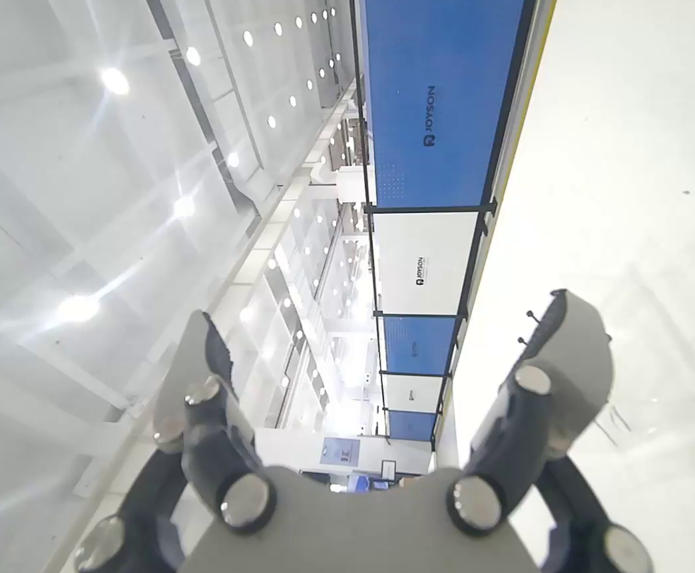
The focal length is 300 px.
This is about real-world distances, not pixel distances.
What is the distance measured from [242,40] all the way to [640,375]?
17.953 ft

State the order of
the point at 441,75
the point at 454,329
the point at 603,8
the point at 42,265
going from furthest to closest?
the point at 454,329, the point at 42,265, the point at 441,75, the point at 603,8

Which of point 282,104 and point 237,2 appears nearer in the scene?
point 237,2

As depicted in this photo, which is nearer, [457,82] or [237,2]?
[457,82]

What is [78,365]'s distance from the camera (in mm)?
2789

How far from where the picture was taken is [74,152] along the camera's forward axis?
269.9 centimetres

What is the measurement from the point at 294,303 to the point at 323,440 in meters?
2.249

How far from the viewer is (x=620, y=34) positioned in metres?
0.201

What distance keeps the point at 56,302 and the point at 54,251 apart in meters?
0.395

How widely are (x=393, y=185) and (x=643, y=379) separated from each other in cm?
182.3

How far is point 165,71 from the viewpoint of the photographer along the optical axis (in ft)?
10.987

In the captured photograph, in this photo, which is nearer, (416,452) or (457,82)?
(457,82)

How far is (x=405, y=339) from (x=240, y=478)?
3.495m

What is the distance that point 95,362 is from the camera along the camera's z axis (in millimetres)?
2904

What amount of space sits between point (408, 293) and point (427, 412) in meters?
2.456

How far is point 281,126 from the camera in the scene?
16.519 ft

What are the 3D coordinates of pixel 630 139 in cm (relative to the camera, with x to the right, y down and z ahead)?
(20.4, -10.6, 18.7)

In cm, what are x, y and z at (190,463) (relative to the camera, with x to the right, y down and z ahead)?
(-3.4, 4.0, 7.2)

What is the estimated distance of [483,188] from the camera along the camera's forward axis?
1823 millimetres

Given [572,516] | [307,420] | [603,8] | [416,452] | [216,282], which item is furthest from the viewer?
[307,420]

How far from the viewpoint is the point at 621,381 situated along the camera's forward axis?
187mm

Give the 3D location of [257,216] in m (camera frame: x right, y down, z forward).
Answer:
(-1.277, -1.026, 4.596)

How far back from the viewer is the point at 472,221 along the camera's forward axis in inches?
89.13
